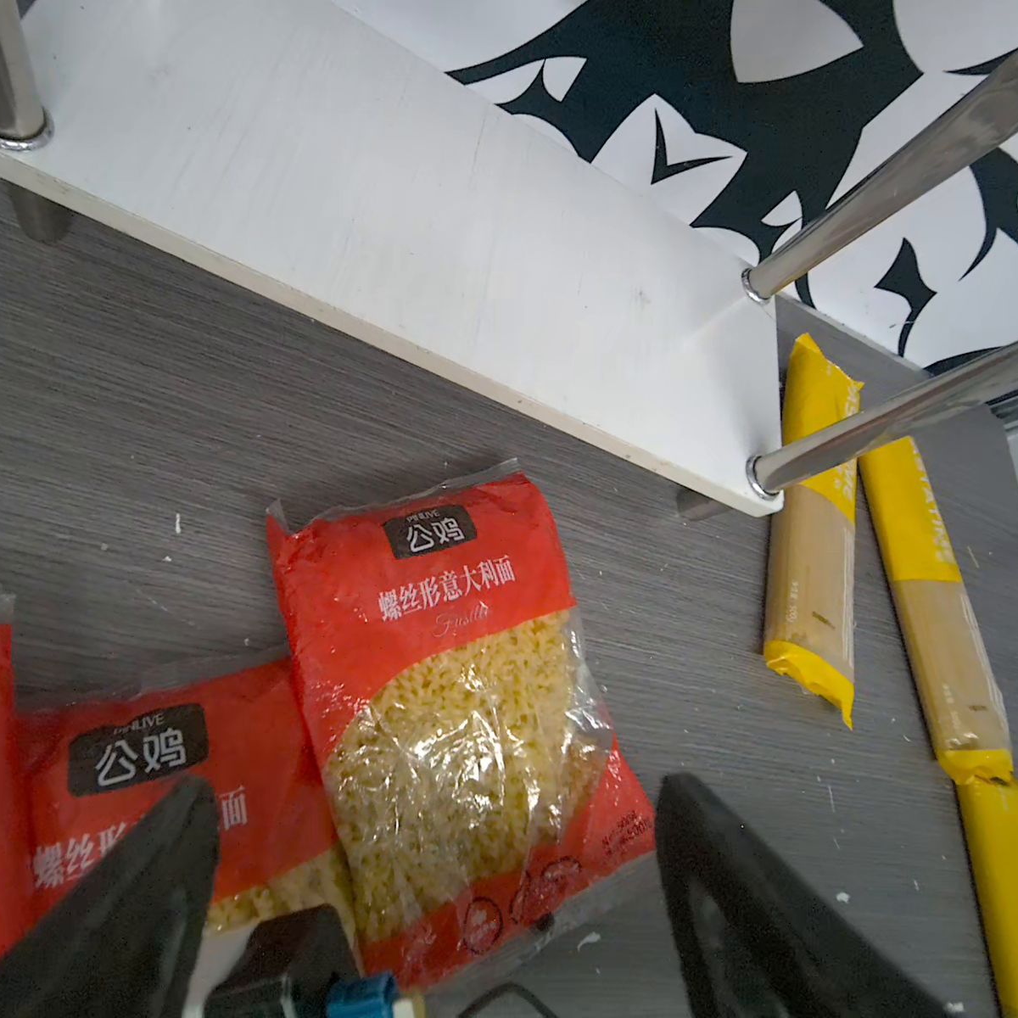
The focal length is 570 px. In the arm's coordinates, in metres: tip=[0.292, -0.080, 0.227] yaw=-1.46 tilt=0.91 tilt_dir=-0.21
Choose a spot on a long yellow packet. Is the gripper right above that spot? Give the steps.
Long yellow packet: at (805, 602)
Going straight down, the gripper lands at: (270, 766)
Offset right in the image ≈ 0.386 m
Offset up in the image ≈ 0.096 m
Image right, in the arm's axes = (cos(yaw), sin(yaw)) = (cos(-1.46), sin(-1.46)) = (0.111, -0.994)
Image up, in the arm's axes = (-sin(yaw), cos(yaw)) = (0.994, 0.111)
Move = offset right × image right + offset up × image up = 0.386 × (0.111, -0.994) + 0.096 × (0.994, 0.111) = (0.138, -0.373) m
Goal = tip + move = (0.292, -0.080) + (0.138, -0.373) = (0.430, -0.453) m
Distance to move = √(0.138² + (-0.373)²) = 0.398 m
Lined up (within 0.02 m)? 0.398 ≥ 0.02, so no
